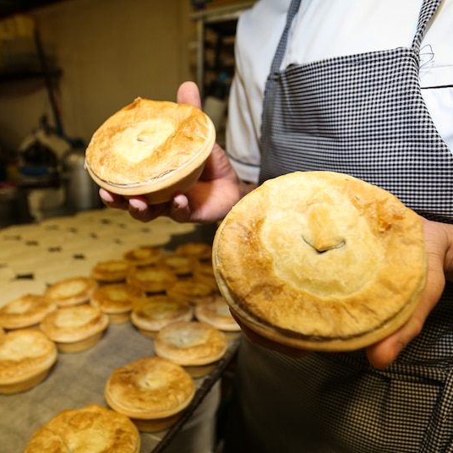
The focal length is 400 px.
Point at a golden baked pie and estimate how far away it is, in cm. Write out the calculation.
Position in the image: (321, 261)
Opposite edges: (213, 253), (424, 270)
Span in the image = sqrt((424 - 213)^2 + (270 - 253)^2) = 212 px
Physical span: about 14.9 cm
Distance from the camera = focal length * physical span / span in the image = 400 * 14.9 / 212 = 28.1 cm
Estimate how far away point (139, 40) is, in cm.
141.9
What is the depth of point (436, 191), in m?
0.312
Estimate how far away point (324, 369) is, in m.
0.381
